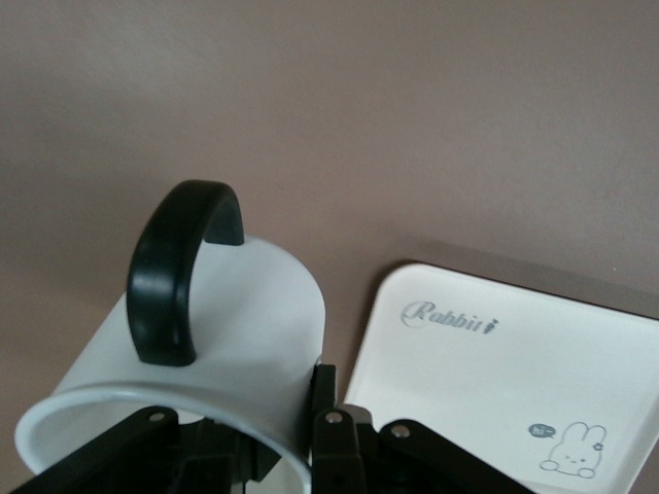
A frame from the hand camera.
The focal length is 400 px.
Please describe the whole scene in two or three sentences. A white mug with a thick black handle lies tilted at the lower left, with its open rim facing the bottom of the image and a black gripper positioned at it. To the right is a white, rounded-corner tray bearing grey lettering and a simple line drawing of a rabbit with a small speech bubble. Both objects are set against a plain, brownish surface.
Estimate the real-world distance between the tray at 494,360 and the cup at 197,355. Approx. 12.6 inches
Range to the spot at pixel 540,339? Approx. 14.3 inches
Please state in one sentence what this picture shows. The picture shows a black gripper at a white mug with a black handle, beside a white tray with rounded corners on a plain brownish surface.
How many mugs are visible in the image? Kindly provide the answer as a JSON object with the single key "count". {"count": 1}
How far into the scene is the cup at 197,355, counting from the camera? Approx. 4.7 inches
